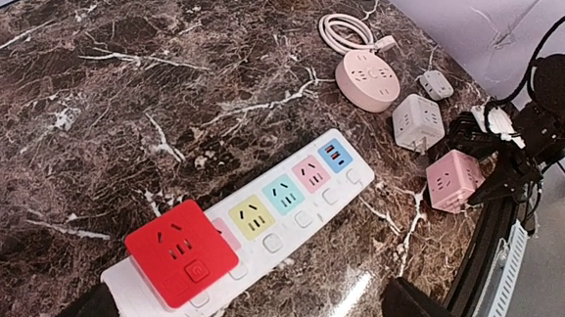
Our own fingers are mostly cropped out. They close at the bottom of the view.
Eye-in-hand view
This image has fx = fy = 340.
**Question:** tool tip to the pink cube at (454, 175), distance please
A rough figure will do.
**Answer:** about 0.38 metres

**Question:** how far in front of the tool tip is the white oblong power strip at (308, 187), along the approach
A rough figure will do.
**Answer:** about 0.22 metres

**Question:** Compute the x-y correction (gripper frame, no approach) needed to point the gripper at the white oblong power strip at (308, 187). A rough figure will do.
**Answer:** right: 0.06 metres and down: 0.11 metres

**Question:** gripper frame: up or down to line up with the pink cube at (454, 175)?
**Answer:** down

